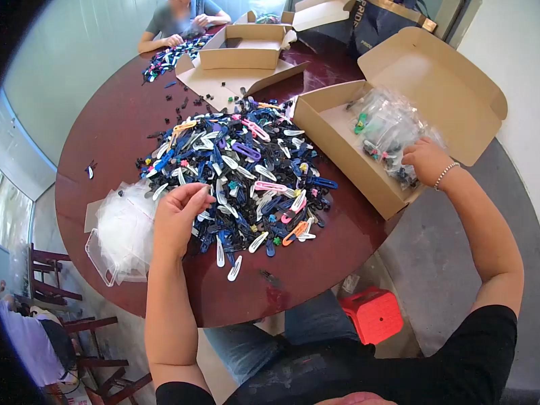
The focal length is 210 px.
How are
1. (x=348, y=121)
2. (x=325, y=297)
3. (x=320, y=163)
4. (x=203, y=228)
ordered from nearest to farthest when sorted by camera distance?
1. (x=203, y=228)
2. (x=320, y=163)
3. (x=348, y=121)
4. (x=325, y=297)

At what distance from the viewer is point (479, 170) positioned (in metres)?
0.326

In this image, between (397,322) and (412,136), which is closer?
(412,136)

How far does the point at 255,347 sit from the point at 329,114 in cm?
65.7

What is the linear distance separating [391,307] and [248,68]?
4.082 feet

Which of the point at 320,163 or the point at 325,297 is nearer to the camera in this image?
the point at 320,163

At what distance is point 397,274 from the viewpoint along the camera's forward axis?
101.2 cm

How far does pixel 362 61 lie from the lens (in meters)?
0.464

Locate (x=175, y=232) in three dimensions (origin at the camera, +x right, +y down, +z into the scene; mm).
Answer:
(-131, 40, 264)

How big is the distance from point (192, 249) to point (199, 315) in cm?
12.7

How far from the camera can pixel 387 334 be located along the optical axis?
2.511ft

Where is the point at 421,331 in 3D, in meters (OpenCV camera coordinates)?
(0.921, 0.836, 0.858)

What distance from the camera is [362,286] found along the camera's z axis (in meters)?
1.231

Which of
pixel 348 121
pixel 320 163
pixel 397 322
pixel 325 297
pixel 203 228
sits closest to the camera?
pixel 203 228

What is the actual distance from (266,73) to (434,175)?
23.04 inches

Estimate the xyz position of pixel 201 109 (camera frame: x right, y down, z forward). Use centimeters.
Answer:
(-19.6, -25.3, 51.6)

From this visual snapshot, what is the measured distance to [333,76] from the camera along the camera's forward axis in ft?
2.912

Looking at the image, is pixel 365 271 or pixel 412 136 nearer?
pixel 412 136

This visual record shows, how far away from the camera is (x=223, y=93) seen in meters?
0.541

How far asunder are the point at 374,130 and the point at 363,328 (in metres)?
0.872

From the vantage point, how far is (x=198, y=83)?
0.570 meters

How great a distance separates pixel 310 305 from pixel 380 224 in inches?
12.71

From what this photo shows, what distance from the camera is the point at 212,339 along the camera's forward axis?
20.20 inches
